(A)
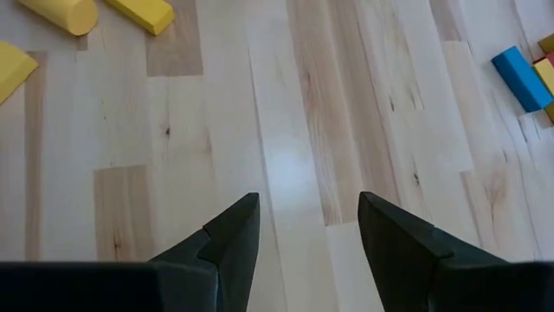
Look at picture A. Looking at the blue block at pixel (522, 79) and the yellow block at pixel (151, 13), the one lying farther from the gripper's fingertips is the blue block.
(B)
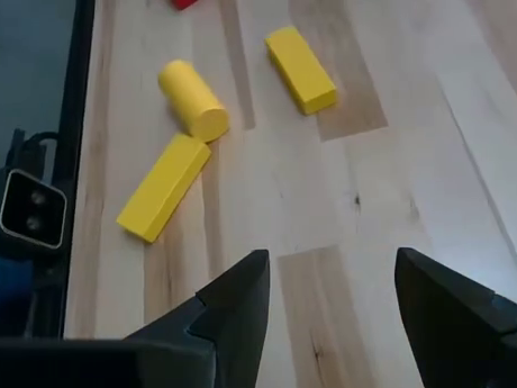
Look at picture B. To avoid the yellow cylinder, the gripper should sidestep right.
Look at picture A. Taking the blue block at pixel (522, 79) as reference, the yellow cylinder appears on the left side in the photo.
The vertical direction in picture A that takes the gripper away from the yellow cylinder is down.
